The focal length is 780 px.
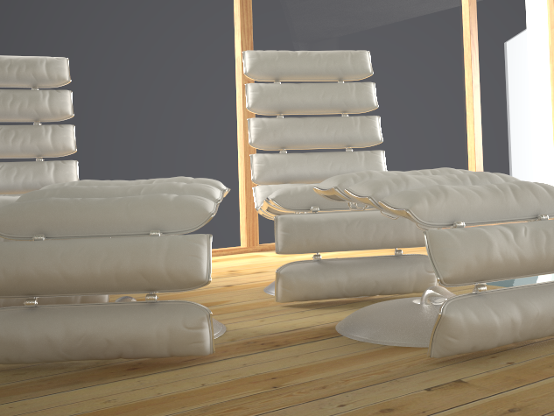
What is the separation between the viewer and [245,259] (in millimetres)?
4023

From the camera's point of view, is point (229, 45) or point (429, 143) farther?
point (429, 143)

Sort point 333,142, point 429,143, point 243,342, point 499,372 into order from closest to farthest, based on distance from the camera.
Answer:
point 499,372 < point 243,342 < point 333,142 < point 429,143

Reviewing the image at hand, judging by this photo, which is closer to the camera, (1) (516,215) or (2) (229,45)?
(1) (516,215)

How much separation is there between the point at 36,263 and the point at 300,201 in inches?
39.3

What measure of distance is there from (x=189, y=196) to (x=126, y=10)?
224 centimetres

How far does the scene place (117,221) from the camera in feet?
6.42

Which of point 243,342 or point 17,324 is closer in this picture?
point 17,324

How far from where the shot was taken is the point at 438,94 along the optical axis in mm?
5178

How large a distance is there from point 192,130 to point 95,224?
2.25 metres

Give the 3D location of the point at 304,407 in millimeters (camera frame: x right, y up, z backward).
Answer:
(53, -373, -1496)

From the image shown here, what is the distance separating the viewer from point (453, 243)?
5.67ft

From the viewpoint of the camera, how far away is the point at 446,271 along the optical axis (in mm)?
1710

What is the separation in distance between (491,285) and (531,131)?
10.6 ft

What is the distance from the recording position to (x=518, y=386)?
1.55m

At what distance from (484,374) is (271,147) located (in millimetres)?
1724

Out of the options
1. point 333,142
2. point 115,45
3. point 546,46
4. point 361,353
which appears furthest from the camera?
point 546,46

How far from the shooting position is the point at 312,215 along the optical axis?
2.55m

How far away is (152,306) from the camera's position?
6.16ft

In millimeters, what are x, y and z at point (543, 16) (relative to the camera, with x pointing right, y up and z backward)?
(2063, 1481, -5796)

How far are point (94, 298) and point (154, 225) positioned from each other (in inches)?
32.2

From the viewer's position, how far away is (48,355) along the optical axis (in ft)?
6.12

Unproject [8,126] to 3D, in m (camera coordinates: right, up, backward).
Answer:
(-1.07, 0.33, -3.17)
